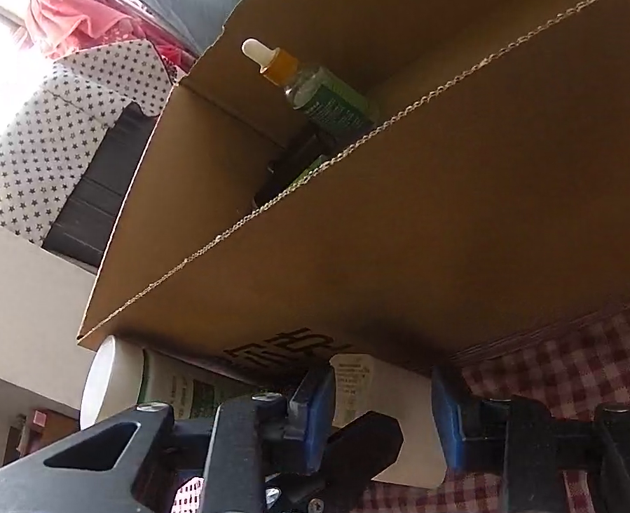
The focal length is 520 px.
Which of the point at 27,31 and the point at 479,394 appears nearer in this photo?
the point at 479,394

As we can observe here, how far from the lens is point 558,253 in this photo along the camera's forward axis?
4.80 inches

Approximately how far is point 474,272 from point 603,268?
3.6 cm

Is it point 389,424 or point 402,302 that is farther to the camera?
point 402,302

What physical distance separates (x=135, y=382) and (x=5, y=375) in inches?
31.42

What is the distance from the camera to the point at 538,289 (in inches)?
5.53

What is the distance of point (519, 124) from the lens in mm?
87

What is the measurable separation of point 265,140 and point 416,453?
29.9 centimetres

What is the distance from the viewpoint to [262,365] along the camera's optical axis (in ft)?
0.794

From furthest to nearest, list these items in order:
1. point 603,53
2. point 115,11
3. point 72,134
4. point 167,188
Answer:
1. point 115,11
2. point 72,134
3. point 167,188
4. point 603,53

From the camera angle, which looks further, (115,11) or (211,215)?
(115,11)

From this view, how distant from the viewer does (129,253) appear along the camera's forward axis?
30.6 centimetres

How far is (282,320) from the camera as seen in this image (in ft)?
0.612

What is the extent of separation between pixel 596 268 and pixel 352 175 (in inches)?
2.85

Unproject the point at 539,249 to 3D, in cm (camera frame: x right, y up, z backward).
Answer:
(5.5, 0.2, -12.1)

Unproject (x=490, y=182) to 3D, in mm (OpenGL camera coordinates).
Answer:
(36, 15, -102)

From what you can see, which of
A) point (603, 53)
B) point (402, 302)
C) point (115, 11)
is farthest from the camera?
point (115, 11)

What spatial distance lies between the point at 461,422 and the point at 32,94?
4.243ft

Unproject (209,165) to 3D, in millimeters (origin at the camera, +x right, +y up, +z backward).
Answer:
(-76, 64, -364)

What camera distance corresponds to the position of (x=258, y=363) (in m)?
0.240

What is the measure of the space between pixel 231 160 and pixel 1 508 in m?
0.338

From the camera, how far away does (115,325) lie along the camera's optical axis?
0.222 metres

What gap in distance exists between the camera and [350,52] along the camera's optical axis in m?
0.320
